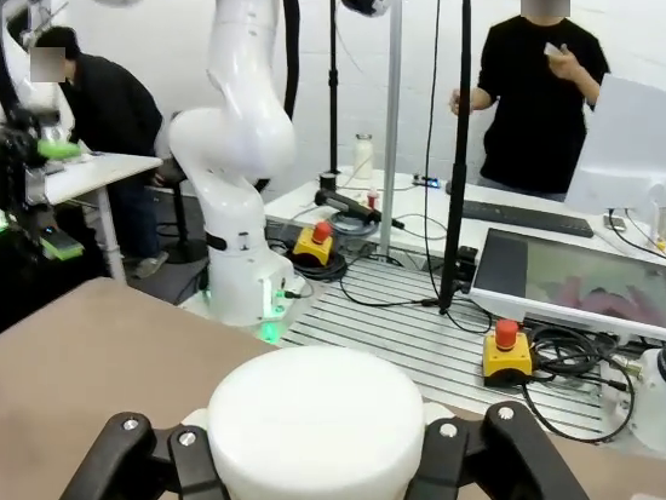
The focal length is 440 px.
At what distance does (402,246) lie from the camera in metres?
1.05

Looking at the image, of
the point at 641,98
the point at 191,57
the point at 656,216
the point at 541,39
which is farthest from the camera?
the point at 191,57

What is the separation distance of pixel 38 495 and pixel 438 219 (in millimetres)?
1094

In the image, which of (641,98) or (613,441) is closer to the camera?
(613,441)

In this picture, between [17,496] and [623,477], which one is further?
[623,477]

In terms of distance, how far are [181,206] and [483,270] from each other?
210.0 cm

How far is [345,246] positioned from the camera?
109.3 centimetres

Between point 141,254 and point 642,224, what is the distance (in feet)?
7.82

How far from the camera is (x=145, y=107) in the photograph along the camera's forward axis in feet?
6.71

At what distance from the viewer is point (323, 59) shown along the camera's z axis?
255.5 centimetres

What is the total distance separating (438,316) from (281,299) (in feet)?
1.04

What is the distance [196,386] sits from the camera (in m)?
0.49

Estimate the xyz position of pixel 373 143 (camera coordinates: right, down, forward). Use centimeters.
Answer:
(25.8, -67.1, 270.3)

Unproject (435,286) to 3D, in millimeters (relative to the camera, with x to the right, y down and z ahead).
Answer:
(228, 80, 954)

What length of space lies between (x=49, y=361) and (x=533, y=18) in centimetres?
162.9

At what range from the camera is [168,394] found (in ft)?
1.56

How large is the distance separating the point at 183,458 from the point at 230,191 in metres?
0.66

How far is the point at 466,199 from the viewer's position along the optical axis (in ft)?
4.39

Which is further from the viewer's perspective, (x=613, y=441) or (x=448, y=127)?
(x=448, y=127)

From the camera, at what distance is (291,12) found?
64.3 cm

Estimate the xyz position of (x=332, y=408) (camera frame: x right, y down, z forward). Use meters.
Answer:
(0.000, 0.037, 0.098)

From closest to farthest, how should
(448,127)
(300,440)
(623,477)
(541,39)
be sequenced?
(300,440)
(623,477)
(541,39)
(448,127)

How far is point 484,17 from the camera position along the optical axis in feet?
6.83
